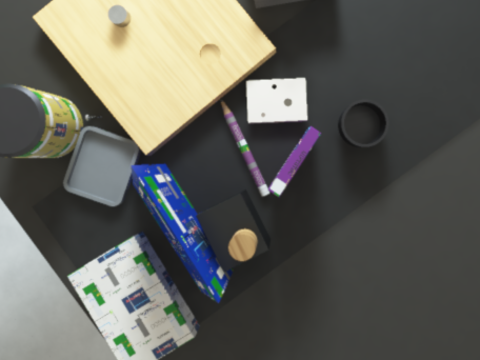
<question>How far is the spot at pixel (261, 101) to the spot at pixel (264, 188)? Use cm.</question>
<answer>About 10.2 centimetres.</answer>
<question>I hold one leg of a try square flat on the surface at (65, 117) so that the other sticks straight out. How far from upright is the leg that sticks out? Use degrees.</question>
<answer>About 90°.</answer>
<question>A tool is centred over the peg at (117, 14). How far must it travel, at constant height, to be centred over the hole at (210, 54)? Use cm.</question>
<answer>About 11.0 centimetres.</answer>
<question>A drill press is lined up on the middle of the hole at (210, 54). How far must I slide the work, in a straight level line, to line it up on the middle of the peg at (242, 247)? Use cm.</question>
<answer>About 21.2 centimetres.</answer>
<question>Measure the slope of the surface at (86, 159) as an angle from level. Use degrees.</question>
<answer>About 0°.</answer>
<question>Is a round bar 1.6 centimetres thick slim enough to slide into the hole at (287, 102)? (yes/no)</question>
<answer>No.</answer>
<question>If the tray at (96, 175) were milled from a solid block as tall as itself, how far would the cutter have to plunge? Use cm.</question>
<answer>About 0.8 centimetres.</answer>
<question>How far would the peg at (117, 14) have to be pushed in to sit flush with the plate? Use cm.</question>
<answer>About 1.7 centimetres.</answer>
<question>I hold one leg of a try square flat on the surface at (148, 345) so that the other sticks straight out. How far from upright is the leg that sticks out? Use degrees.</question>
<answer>About 0°.</answer>
